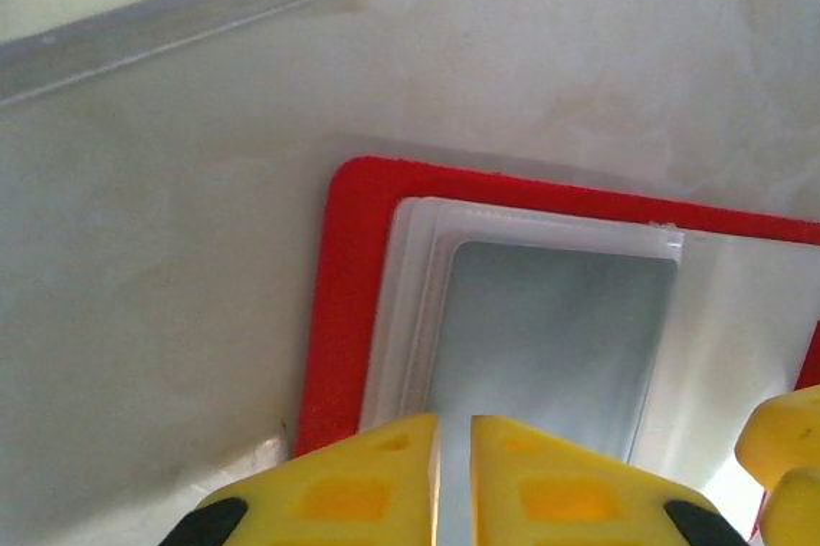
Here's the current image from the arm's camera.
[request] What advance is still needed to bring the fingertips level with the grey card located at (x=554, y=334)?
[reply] Looks like 2.4cm.
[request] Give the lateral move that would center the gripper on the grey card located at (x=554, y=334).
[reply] My estimate is 2.0cm to the right.
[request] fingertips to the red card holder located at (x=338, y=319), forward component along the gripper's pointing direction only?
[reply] About 0.8cm.
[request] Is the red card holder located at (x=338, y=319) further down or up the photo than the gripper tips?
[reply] In the photo, the red card holder located at (x=338, y=319) appears further up.
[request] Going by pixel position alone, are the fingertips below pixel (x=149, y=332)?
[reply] Yep.
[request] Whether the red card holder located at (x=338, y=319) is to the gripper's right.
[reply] Nope
